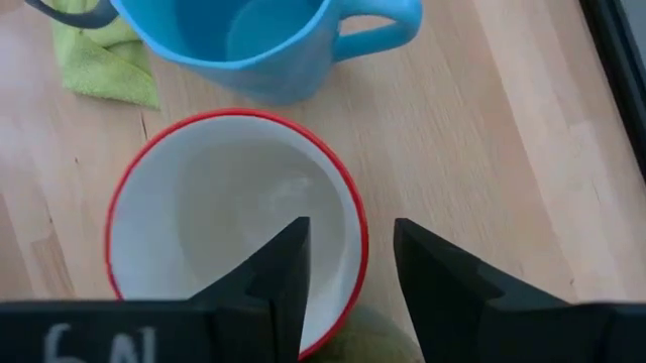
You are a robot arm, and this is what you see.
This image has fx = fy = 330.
The lateral and vertical move bringing the gripper in line with the white mug at (x=183, y=192) is 0.062 m left and 0.009 m up.
The lateral and vertical move bringing the gripper in line with the light blue handled mug at (x=254, y=30) is 0.051 m left and 0.071 m up.
The lateral and vertical move bringing the gripper in line with the green cloth at (x=102, y=56) is 0.238 m left and 0.058 m up.
The approach depth from the fingertips to the white mug at (x=183, y=192) is about 0.016 m.
The gripper's remaining advance to be level with the light blue handled mug at (x=254, y=30) is 0.121 m.
